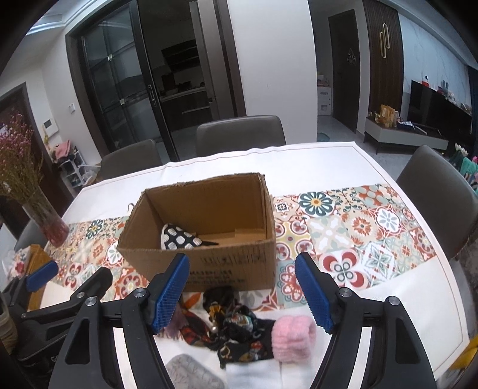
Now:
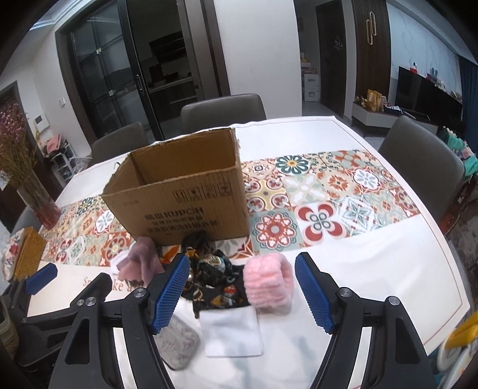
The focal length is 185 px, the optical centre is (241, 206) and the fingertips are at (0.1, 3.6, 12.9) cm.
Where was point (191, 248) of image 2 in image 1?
[216, 303]
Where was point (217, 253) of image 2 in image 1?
[243, 310]
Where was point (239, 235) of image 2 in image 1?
[264, 288]
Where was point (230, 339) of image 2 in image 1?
[254, 385]
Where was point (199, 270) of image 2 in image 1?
[224, 325]
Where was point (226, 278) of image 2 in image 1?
[252, 334]
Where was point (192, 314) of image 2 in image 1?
[218, 364]
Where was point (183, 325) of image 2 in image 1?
[210, 375]
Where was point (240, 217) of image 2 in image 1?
[269, 276]
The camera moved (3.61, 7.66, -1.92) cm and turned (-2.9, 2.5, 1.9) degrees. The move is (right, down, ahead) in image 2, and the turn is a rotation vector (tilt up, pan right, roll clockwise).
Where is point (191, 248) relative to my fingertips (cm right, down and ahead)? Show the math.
Match in image 1: (216, 303)
Lens distortion: too large to triangulate
Depth ≈ 29.6 cm
Right of the camera ≈ -8.5 cm
Down from the camera ≈ 7.1 cm
From the fingertips = (right, down, depth) - fingertips = (-8.5, 7.1, 29.6) - (0.1, 3.6, 12.9) = (-8.6, 3.5, 16.7) cm
Between the fingers? no
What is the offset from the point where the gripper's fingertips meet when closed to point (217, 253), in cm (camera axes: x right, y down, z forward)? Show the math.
Match in image 1: (243, 310)
Lens distortion: too large to triangulate
Depth ≈ 29.4 cm
Right of the camera ≈ -4.0 cm
Down from the camera ≈ 7.8 cm
From the fingertips = (right, down, depth) - fingertips = (-4.0, 7.8, 29.4) - (0.1, 3.6, 12.9) = (-4.1, 4.2, 16.5) cm
Between the fingers? no
